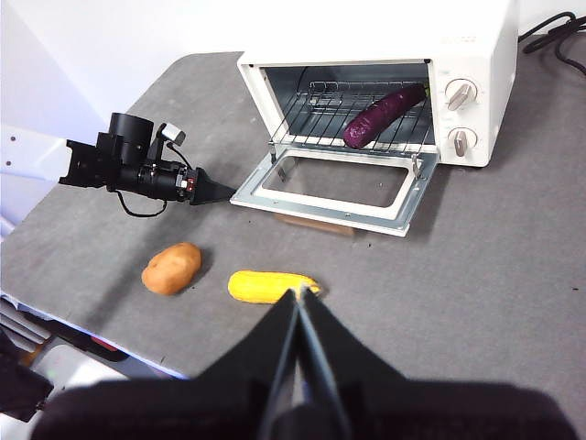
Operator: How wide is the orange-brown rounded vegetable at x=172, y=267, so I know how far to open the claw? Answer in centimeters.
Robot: approximately 9.3 centimeters
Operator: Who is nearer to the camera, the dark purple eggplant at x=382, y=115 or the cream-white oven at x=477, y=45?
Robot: the cream-white oven
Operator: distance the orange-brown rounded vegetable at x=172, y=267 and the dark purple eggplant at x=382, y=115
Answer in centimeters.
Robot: approximately 37.3 centimeters
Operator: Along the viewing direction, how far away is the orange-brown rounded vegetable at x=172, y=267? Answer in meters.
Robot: approximately 0.610 meters
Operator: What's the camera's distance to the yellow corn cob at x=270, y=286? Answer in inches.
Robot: approximately 21.6 inches
